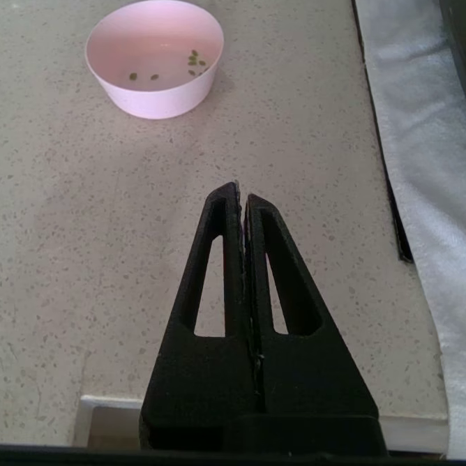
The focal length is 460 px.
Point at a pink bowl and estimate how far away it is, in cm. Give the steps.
Pixel: (154, 58)
Endpoints: (86, 40), (215, 73)
Size in pixels = sqrt((215 - 86)^2 + (73 - 40)^2) = 133 px
Real size: about 12.2 cm
Depth = focal length * real size / size in pixels = 460 * 12.2 / 133 = 42.2 cm
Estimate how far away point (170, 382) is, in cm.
7.8
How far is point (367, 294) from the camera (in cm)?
32.5
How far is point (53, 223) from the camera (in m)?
0.365
